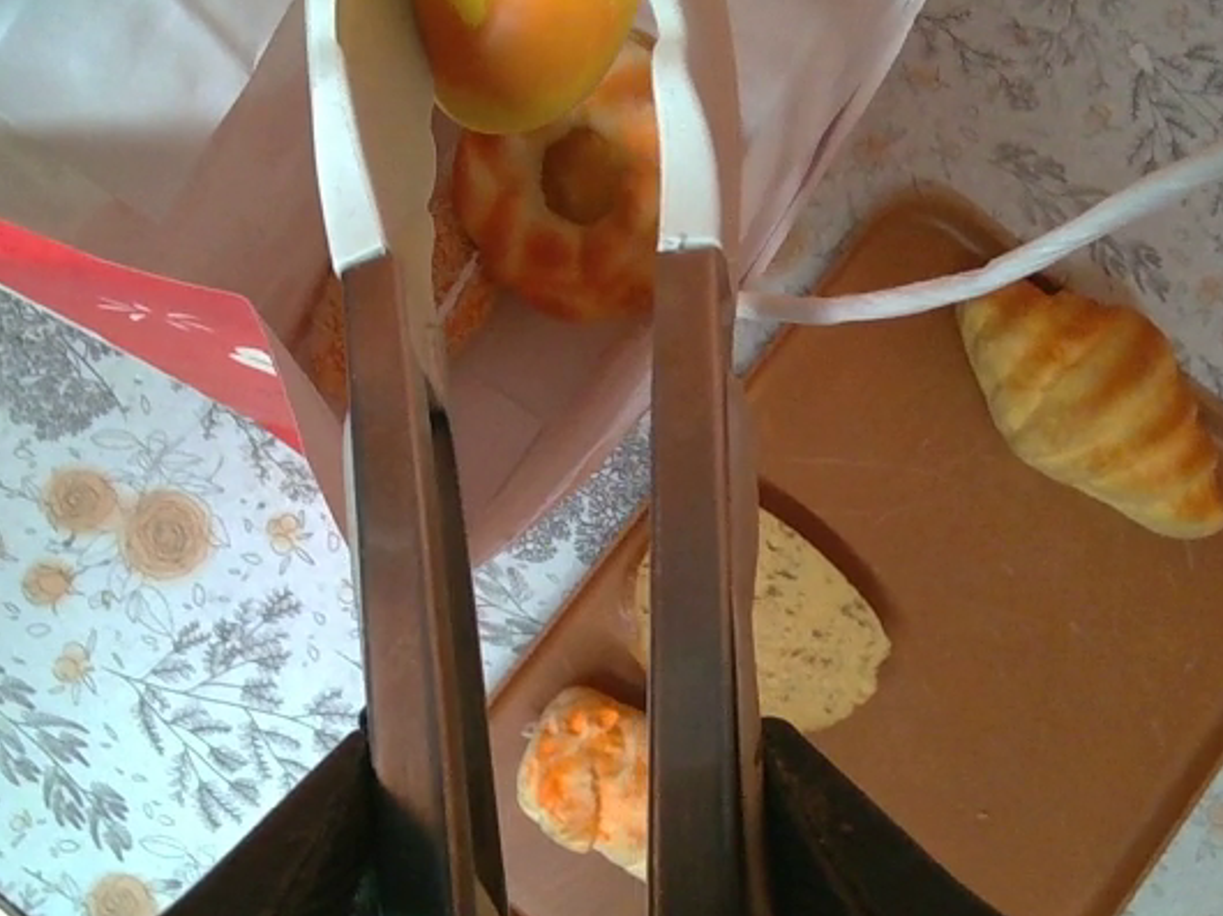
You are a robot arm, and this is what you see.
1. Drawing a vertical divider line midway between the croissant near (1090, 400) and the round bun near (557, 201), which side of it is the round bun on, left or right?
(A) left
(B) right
(A)
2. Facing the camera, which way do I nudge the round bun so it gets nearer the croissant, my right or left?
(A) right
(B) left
(B)
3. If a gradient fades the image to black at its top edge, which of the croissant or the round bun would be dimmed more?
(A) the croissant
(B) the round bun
(B)
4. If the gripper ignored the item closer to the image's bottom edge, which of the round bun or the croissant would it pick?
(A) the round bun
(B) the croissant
(A)
